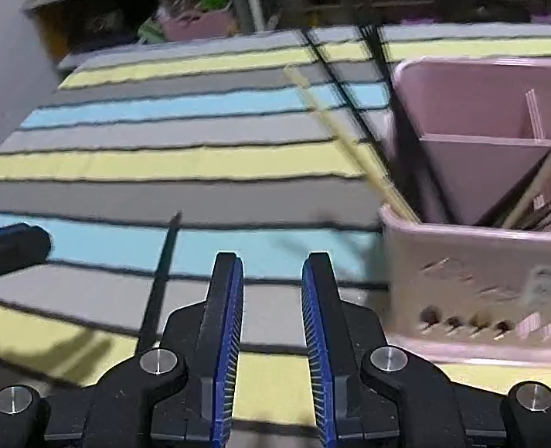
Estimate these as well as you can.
**Estimate the real-world distance between the caddy seen at (527,281) and the black chopsticks seen at (164,273).**
254 millimetres

**The spot at pixel (452,165) is how far from the spot at pixel (35,230)?**
205 millimetres

**I'd like the distance from the camera to the caddy seen at (527,281).**
198 millimetres

